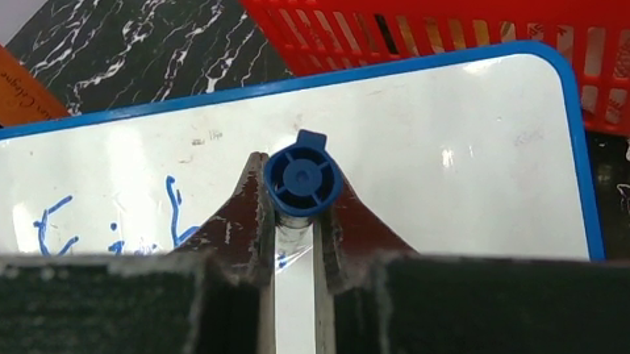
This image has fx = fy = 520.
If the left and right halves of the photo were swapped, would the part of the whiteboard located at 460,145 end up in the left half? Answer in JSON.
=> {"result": "yes"}
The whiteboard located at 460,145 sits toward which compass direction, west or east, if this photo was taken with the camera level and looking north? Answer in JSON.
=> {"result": "east"}
